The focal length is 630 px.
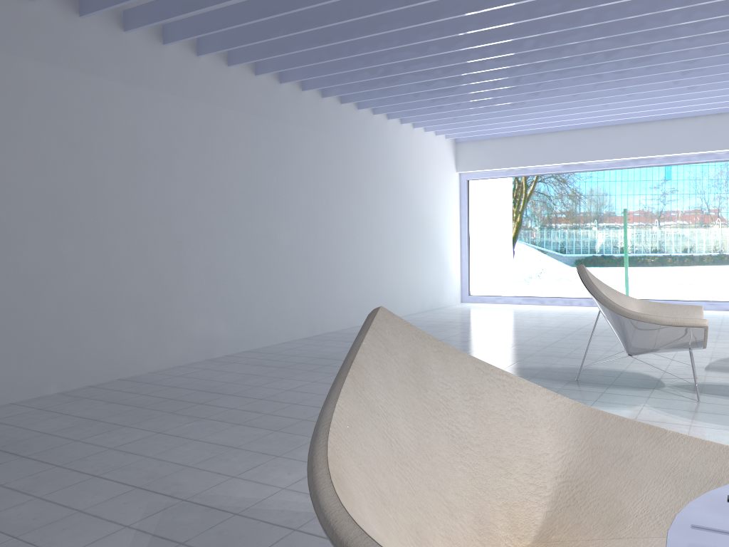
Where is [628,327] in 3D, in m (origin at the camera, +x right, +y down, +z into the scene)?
(1.53, 0.32, 3.65)

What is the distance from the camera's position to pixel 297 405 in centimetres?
361

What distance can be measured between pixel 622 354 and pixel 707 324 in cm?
169

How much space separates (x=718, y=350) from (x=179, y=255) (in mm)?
4413

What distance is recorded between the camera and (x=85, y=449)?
288 cm

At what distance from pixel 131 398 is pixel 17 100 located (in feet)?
6.36

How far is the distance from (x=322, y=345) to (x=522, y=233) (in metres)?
6.13

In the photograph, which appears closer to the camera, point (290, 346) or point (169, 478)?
point (169, 478)

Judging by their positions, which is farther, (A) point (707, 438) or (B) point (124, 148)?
(B) point (124, 148)

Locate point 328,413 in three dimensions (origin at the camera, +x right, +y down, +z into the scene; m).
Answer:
(-0.07, 0.27, 1.20)

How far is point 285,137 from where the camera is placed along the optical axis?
6.06 metres

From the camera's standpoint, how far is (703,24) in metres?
4.76

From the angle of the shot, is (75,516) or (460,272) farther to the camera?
(460,272)

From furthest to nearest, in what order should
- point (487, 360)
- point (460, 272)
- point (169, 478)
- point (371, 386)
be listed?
point (460, 272) → point (487, 360) → point (169, 478) → point (371, 386)

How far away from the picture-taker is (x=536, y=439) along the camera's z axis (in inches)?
58.3

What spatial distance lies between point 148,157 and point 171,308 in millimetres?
1156

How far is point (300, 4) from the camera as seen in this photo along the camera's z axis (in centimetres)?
410

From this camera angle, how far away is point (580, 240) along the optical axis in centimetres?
1042

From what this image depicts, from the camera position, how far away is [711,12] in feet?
14.5

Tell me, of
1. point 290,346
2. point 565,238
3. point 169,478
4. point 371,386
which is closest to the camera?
point 371,386

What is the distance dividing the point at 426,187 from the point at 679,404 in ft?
18.5

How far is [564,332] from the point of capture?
6.36 metres

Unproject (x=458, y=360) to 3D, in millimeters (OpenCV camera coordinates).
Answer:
(227, 208, 1520)
